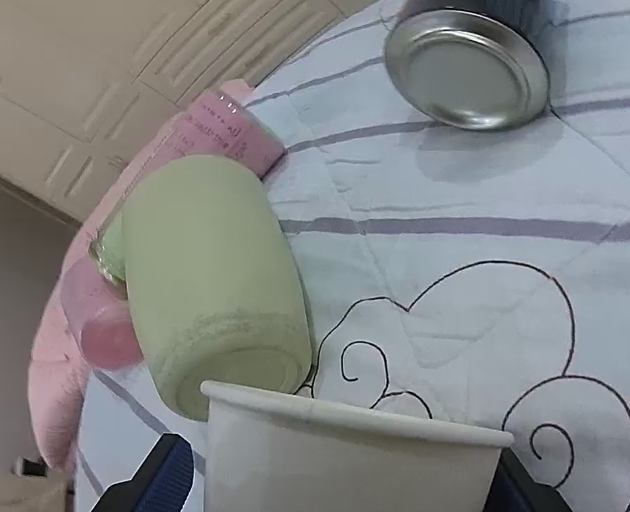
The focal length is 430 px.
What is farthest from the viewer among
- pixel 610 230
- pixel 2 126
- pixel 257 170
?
pixel 2 126

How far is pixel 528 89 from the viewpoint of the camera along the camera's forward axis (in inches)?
5.32

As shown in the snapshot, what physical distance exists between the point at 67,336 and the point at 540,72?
104.9 cm

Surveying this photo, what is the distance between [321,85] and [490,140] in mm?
165

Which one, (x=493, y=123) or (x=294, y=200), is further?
(x=294, y=200)

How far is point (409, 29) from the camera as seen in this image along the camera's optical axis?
14.0 cm

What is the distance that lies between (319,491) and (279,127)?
0.272 m

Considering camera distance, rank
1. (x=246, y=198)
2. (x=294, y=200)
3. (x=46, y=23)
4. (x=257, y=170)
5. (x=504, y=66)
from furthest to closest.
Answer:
1. (x=46, y=23)
2. (x=257, y=170)
3. (x=294, y=200)
4. (x=246, y=198)
5. (x=504, y=66)

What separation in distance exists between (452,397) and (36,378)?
114.3cm

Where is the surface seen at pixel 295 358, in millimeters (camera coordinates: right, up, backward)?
(-7, -36, -149)

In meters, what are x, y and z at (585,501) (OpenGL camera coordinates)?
(0.066, -0.056, -0.077)

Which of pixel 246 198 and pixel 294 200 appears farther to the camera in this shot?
pixel 294 200

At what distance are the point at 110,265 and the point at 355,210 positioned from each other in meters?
0.157

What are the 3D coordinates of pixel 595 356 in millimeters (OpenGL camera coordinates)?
(74, -24, -95)

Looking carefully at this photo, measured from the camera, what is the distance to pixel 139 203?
7.33 inches

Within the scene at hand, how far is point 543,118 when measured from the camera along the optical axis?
0.149 meters

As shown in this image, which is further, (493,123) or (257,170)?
(257,170)

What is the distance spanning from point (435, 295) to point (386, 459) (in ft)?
0.272

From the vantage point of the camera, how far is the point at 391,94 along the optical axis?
0.229 meters

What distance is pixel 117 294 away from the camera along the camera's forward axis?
257mm

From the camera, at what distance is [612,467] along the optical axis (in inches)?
3.04

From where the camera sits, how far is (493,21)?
0.122 metres

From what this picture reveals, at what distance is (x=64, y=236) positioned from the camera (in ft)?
9.945
